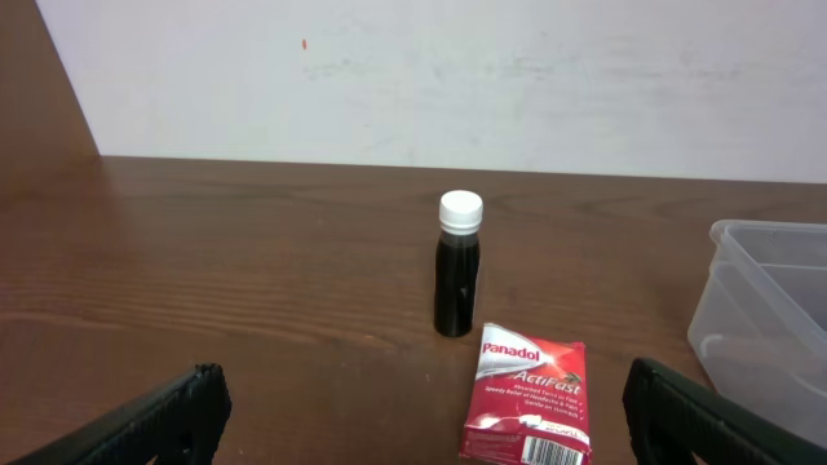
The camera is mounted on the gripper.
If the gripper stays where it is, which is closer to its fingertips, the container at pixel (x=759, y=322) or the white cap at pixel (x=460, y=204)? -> white cap
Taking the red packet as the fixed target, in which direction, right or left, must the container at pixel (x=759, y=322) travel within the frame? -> left
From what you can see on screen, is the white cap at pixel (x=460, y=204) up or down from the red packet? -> up
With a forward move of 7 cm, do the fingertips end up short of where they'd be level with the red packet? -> yes
